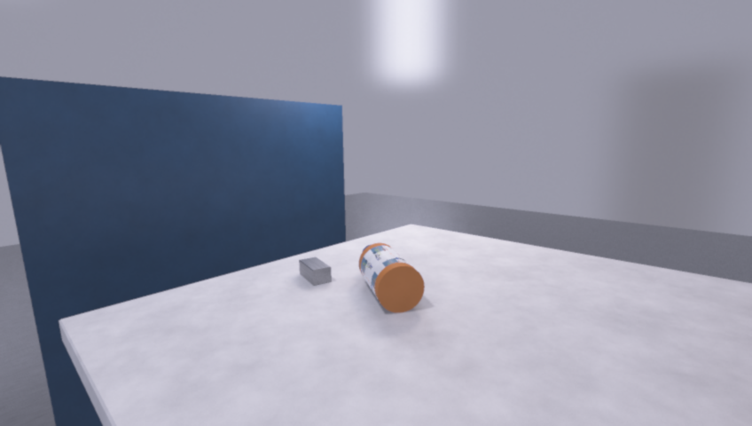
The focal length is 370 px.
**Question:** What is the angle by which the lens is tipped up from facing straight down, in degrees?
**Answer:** 79

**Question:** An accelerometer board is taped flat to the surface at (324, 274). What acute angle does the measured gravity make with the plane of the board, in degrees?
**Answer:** 0

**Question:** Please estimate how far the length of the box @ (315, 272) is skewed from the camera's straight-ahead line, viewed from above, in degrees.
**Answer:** 31

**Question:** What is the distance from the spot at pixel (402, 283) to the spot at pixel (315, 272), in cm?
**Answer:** 16

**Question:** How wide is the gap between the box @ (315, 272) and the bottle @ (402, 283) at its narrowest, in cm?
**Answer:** 4

